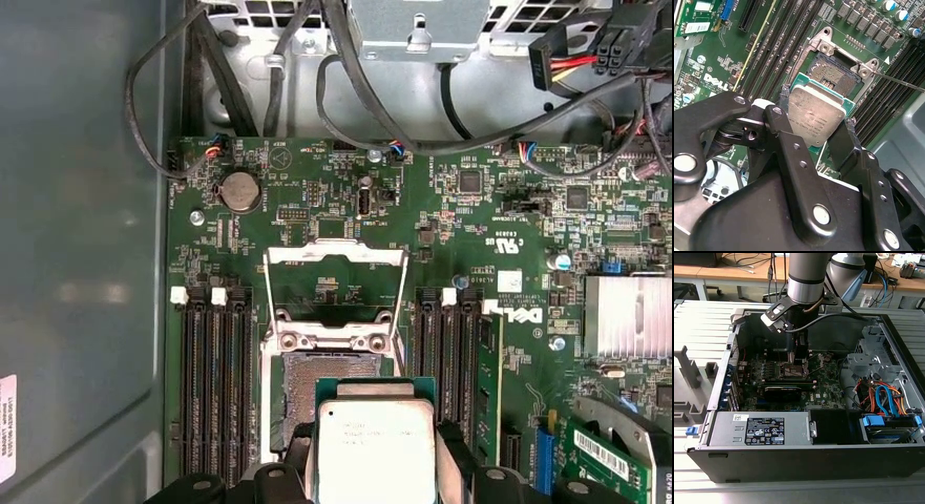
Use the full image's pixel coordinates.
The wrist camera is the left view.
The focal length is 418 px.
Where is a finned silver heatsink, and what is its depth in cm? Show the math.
Position in the image: (627, 313)
Endpoints: (627, 276), (627, 356)
Span in pixels = 356 - 276 = 80 px
Physical span ≈ 4.1 cm
Distance from the camera = focal length × physical span / span in pixels = 418 × 4.1 / 80 = 21.4 cm
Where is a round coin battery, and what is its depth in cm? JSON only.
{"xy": [241, 190], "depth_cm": 21.6}
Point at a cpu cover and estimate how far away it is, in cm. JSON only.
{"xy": [334, 275], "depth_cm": 22.2}
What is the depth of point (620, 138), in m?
0.216
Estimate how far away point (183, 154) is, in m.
0.220
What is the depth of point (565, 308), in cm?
22.2
